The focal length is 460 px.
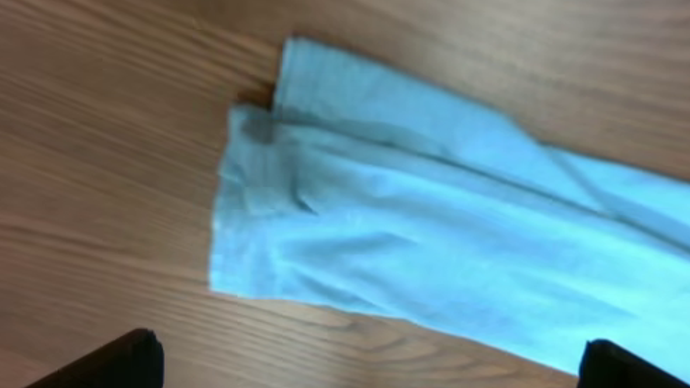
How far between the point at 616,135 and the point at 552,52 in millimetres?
68

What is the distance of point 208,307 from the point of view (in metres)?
0.333

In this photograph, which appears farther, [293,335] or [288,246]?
[293,335]

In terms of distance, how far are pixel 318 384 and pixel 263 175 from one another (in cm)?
18.4

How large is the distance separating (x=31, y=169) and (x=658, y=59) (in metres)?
0.391

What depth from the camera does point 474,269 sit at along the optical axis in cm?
30.8

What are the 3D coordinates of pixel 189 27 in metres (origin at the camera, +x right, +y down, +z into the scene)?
(-0.088, -0.094, 0.264)

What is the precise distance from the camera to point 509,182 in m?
0.280

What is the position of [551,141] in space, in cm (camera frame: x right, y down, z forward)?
(12.9, -3.3, 27.7)

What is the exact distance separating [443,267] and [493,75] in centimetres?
13.0

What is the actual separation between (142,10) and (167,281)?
17.7 cm

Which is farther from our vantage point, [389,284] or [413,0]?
[389,284]

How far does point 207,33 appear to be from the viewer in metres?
0.264

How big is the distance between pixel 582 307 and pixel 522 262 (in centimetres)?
6.1

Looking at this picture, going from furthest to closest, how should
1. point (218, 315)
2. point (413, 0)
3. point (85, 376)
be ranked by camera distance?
point (218, 315) → point (413, 0) → point (85, 376)

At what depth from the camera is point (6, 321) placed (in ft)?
1.130

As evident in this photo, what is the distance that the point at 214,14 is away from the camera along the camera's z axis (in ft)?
0.854

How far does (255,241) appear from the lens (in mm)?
297

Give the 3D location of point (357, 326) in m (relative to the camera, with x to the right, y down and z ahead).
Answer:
(0.010, 0.097, 0.335)

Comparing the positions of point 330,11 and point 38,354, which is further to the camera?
point 38,354

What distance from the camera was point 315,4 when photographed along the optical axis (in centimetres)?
25.6

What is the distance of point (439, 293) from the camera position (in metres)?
0.316

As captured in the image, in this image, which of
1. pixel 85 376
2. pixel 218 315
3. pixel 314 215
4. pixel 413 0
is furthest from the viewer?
pixel 218 315
